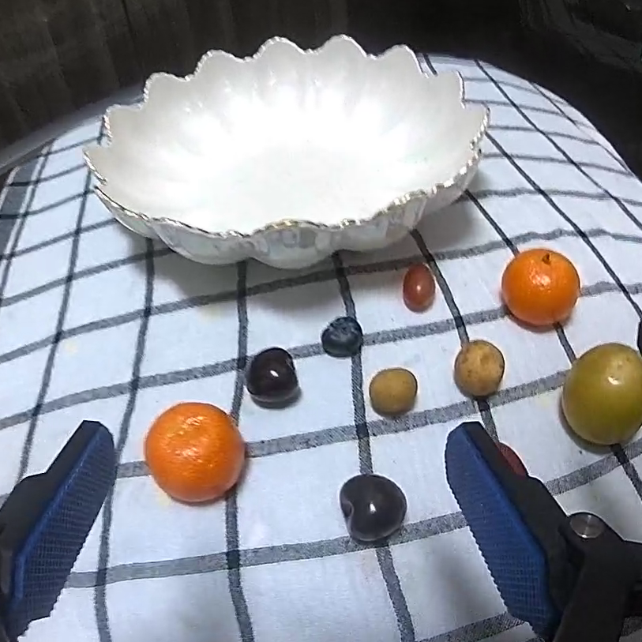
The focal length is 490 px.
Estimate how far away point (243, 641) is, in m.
0.160
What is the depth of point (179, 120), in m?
0.396
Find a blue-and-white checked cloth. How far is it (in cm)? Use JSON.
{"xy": [234, 624], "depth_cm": 16.5}
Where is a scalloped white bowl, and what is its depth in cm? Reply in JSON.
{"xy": [283, 157], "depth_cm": 38.7}
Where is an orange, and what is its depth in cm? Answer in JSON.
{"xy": [195, 449], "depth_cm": 19.2}
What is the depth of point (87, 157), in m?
0.306
